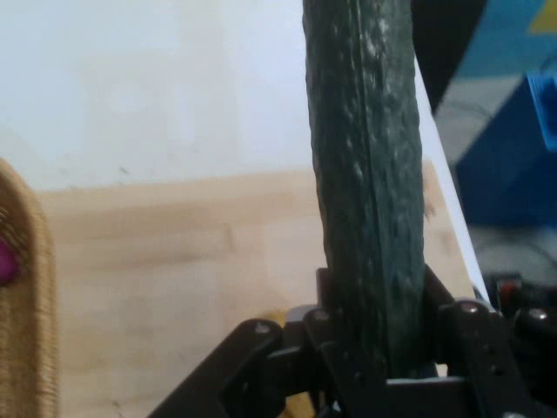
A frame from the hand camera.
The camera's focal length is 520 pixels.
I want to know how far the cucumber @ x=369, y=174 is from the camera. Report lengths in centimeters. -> 14.6 centimeters
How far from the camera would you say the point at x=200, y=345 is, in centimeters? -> 37.1 centimeters
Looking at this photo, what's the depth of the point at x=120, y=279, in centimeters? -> 38.9 centimeters
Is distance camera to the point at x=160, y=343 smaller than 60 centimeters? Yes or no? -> yes
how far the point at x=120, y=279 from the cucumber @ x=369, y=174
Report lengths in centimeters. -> 28.8 centimeters
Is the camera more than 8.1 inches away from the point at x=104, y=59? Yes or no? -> yes
